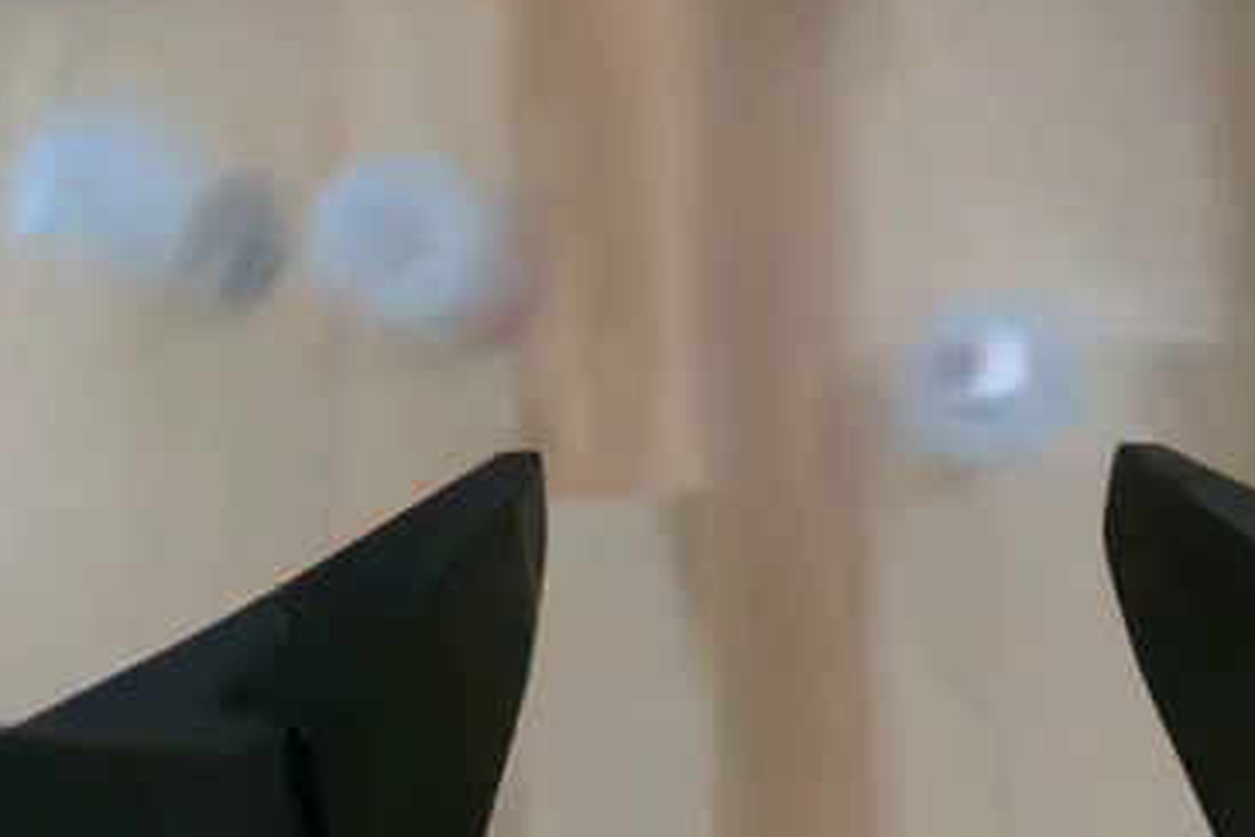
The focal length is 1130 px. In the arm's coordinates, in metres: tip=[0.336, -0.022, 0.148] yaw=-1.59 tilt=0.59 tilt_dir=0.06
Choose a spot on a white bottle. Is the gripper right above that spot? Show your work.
White bottle: pixel (121, 200)
Spot straight below the gripper: (803, 549)
Error right in the image ≈ -0.134 m
Error up in the image ≈ 0.065 m
Image right, in the arm's axes = (cos(yaw), sin(yaw)) = (cos(-1.59), sin(-1.59)) = (-0.019, -1.000)
Image up, in the arm's axes = (-sin(yaw), cos(yaw)) = (1.000, -0.019)
Move = error right · image right + error up · image up = -0.134 · (-0.019, -1.000) + 0.065 · (1.000, -0.019) = (0.068, 0.133) m
New position = tip + move = (0.336, -0.022) + (0.068, 0.133) = (0.404, 0.111) m
Length of the move = √(0.068² + 0.133²) = 0.149 m
Lined up (within 0.02 m)? 0.149 ≥ 0.02, so no
